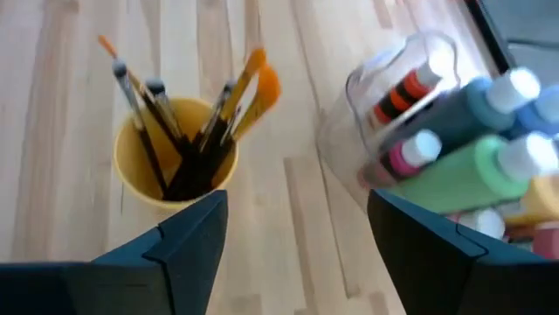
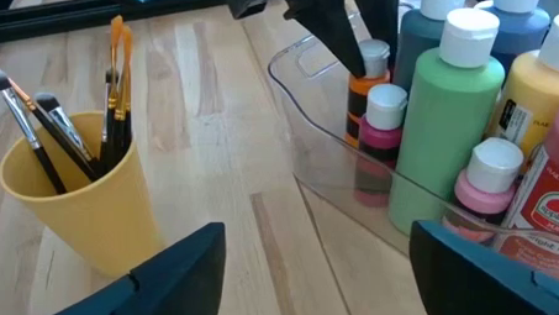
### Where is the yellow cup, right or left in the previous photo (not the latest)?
left

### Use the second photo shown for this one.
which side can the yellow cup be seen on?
left

